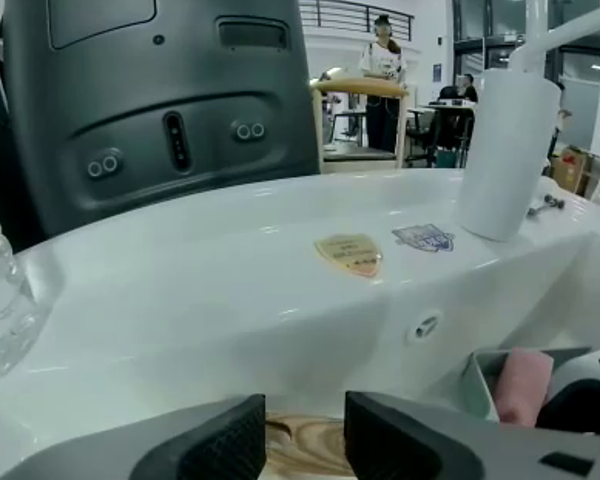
Looking at the point at (134, 107) and the point at (233, 156), what sits nearer the lens is the point at (134, 107).
From where the picture was taken, the point at (259, 187) is about 164mm away.
The camera is separated from the point at (170, 144) by 335mm.
The distance between the lens and the point at (128, 96) is 280mm.
From where the picture was taken, the point at (480, 272) is about 119mm away.
Straight-line distance, the point at (128, 96) to the point at (480, 272): 458mm.
The point at (142, 142) appears at a camera distance of 315mm.
